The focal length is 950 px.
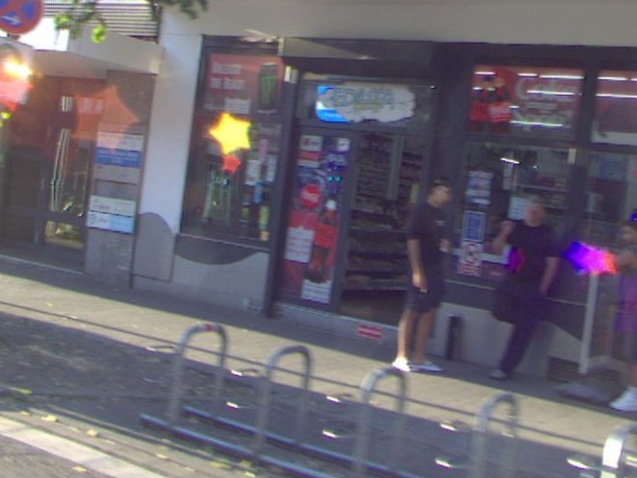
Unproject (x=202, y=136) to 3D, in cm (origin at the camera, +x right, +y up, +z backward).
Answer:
(-149, 127, -1238)

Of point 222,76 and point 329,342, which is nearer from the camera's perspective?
point 329,342

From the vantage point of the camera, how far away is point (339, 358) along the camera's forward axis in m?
9.39

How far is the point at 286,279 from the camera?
37.3 ft

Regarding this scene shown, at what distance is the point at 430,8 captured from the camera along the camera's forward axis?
408 inches

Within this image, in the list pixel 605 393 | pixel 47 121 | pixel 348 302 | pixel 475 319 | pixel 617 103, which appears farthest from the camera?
pixel 47 121

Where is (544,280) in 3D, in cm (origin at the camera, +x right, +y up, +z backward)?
(224, -40, -931)

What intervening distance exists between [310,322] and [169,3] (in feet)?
15.8

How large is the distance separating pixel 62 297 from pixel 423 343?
4.55 metres

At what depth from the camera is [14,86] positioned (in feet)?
23.0

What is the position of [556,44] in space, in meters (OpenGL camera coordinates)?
(2.43, 1.90, -9.56)

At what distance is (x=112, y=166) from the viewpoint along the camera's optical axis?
42.6 ft

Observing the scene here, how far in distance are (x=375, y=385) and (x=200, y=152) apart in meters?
5.06

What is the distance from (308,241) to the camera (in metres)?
11.2

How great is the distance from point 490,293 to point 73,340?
4.16 m

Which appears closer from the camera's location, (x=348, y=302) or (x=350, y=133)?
(x=350, y=133)

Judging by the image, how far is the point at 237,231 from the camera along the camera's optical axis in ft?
39.0

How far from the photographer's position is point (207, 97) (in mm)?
12107

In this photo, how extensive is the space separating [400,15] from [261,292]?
11.7ft

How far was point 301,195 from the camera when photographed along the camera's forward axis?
11.3 meters

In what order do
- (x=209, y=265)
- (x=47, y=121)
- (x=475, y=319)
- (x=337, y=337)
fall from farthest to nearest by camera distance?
(x=47, y=121), (x=209, y=265), (x=337, y=337), (x=475, y=319)

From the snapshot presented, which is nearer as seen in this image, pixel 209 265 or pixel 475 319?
pixel 475 319

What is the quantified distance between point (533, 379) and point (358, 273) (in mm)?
4677
